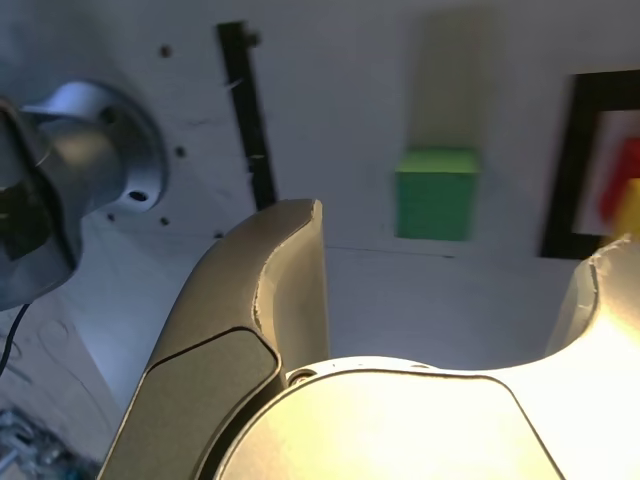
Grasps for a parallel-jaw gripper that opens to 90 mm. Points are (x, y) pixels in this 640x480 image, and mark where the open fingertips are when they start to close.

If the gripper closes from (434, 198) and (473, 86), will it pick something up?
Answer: No

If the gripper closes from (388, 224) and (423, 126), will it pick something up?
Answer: Yes

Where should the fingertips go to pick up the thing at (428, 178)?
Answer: [[384, 183], [494, 187]]

